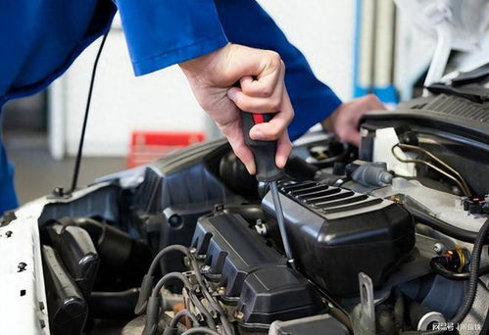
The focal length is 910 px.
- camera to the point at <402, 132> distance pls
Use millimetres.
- 1668 mm
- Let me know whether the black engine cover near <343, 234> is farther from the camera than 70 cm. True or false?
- True
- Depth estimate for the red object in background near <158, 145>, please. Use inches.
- 187.0 in
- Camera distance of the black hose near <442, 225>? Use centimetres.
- 129.7 cm
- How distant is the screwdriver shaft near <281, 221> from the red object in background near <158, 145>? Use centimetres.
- 349.8 cm
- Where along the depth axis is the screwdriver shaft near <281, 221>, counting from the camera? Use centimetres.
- 129.2 cm
